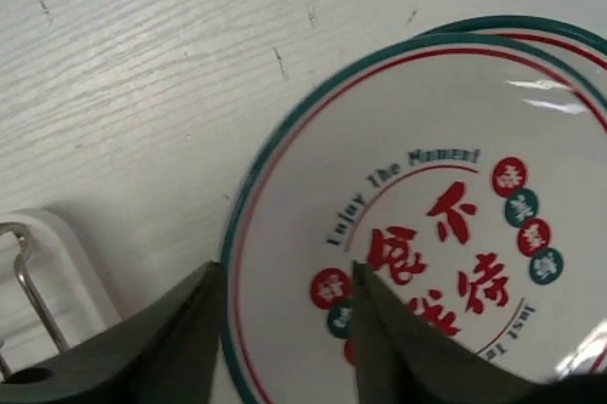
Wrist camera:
Measured along the approach axis, the fingertips are short of the plate seen at (464, 164) by 4.1 in.
The distance from the fingertips to the dish rack seen at (12, 292) is 6.2 in.
